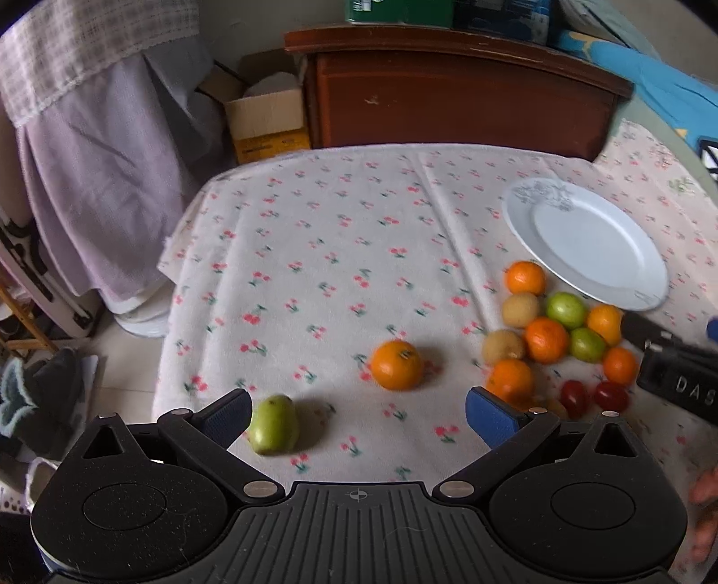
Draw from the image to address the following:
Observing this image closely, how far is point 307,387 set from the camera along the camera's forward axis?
7.89 inches

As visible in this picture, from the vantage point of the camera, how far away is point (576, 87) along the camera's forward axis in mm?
310

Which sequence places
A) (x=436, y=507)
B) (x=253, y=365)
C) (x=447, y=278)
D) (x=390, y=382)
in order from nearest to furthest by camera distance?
(x=436, y=507) → (x=390, y=382) → (x=253, y=365) → (x=447, y=278)

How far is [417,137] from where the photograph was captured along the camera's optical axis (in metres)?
0.39

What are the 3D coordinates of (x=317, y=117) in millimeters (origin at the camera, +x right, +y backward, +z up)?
(-52, -363, 239)

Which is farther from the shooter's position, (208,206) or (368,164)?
(368,164)

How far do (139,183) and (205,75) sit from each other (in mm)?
221

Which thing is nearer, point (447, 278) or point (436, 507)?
point (436, 507)

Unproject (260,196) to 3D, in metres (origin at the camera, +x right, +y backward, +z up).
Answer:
(-0.106, -0.335, 0.123)

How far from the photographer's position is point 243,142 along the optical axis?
484mm

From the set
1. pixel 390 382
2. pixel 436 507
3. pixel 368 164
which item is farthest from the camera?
pixel 368 164

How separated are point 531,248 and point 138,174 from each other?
52.2 cm

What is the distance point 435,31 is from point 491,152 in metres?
0.19

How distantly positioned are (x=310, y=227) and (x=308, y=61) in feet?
0.69

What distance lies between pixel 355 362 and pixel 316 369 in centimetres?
2.5

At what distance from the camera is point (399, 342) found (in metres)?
0.20

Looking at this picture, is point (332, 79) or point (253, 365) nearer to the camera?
point (253, 365)

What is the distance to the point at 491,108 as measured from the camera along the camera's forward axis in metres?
0.35

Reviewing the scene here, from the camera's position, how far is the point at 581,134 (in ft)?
1.22

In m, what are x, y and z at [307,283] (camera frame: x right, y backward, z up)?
(-0.040, -0.256, 0.021)

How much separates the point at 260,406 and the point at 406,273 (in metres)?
0.15

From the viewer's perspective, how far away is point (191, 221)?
1.233ft

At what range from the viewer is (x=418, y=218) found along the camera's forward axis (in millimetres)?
307
